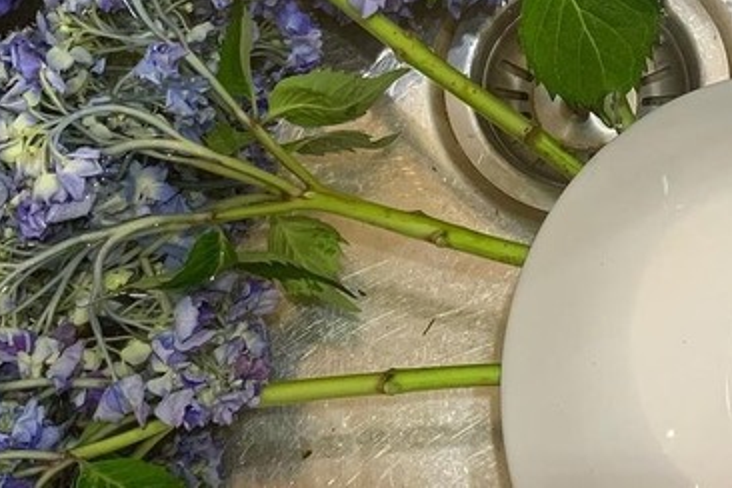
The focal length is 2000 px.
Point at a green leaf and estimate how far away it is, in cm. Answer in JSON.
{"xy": [589, 25], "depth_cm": 66.7}
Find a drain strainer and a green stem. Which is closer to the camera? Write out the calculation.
Drain strainer: pixel (557, 119), depth ≈ 80.5 cm
Green stem: pixel (321, 393), depth ≈ 68.3 cm
Depths: 68.3 < 80.5
Closer: green stem
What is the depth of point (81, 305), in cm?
66.1
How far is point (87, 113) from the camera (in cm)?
64.3
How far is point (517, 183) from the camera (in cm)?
80.1
